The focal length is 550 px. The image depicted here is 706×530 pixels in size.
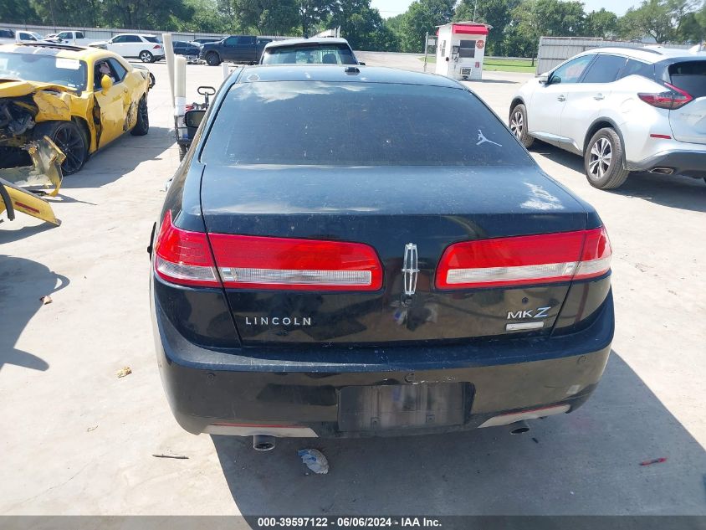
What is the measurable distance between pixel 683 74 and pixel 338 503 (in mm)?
6663

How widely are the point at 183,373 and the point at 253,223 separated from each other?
610mm

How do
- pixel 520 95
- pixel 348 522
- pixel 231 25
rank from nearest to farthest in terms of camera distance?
pixel 348 522
pixel 520 95
pixel 231 25

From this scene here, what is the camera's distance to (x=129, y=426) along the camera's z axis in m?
2.81

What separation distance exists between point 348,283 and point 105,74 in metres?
8.40

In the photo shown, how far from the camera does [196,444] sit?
8.89 ft

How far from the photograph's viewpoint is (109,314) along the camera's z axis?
3900mm

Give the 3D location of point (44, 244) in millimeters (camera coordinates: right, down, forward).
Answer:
(-2897, -196, 5159)

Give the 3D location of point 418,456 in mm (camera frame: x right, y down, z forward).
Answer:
(320, 933, 2670)

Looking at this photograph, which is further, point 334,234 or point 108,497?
point 108,497

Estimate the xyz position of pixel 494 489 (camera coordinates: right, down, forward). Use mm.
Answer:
(642, 1015, 2482)

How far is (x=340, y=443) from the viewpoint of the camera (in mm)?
2730

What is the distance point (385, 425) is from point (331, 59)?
919 centimetres

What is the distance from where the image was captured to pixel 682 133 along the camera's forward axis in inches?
253

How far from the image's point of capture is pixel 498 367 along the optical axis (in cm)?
207

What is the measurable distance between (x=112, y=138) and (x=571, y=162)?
7476 mm

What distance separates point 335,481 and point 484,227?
53.0 inches

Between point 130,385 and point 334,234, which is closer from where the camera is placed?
point 334,234

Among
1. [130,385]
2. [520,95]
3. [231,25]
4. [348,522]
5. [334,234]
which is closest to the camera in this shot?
[334,234]

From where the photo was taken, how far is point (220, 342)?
202 centimetres

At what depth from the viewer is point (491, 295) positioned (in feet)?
6.78

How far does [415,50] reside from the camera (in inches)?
3046

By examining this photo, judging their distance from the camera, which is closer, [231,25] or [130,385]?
[130,385]
